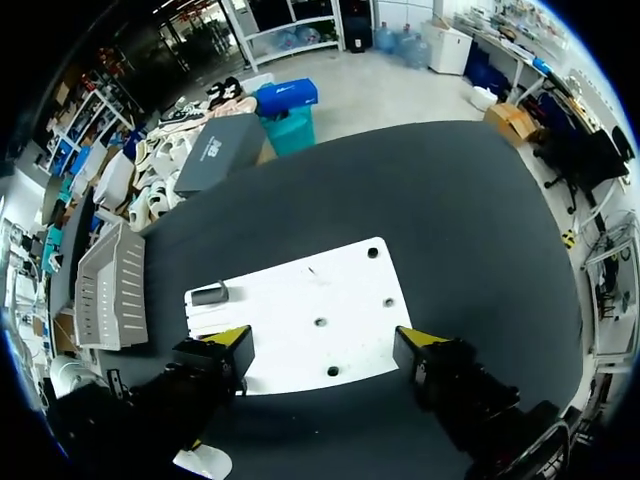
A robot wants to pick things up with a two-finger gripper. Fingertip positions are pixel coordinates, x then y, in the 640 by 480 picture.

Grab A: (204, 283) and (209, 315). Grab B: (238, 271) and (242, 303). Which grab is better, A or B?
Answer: A

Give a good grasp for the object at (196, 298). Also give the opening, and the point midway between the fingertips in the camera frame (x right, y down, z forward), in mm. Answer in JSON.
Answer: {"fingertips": [[213, 282], [218, 312]], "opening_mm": 42, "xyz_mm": [-147, 62, 253]}

